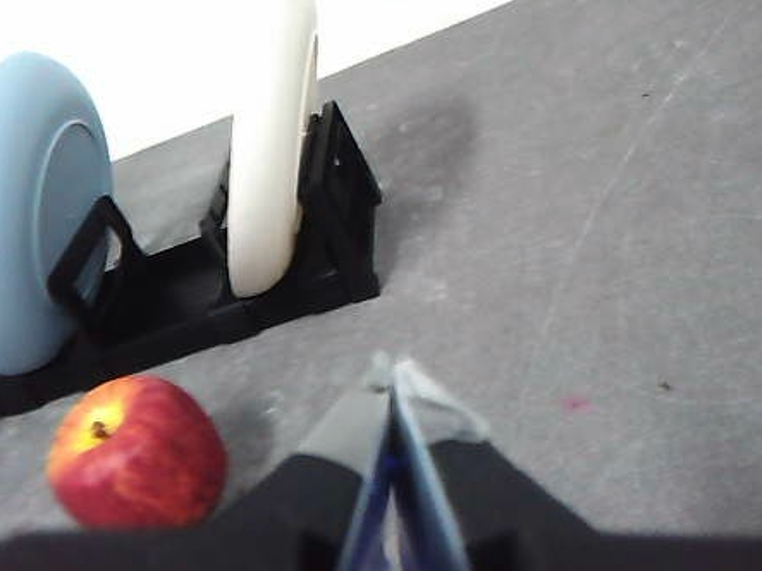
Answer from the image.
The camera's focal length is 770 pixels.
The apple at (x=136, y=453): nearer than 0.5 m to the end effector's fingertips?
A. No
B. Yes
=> B
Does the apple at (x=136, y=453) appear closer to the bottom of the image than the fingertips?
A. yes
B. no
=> A
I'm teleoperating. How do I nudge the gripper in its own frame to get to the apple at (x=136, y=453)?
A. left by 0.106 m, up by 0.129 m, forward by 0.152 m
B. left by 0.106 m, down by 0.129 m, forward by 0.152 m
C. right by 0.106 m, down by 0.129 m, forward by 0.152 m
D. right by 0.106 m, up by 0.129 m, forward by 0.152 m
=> B
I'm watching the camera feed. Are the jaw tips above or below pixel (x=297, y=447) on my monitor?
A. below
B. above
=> B
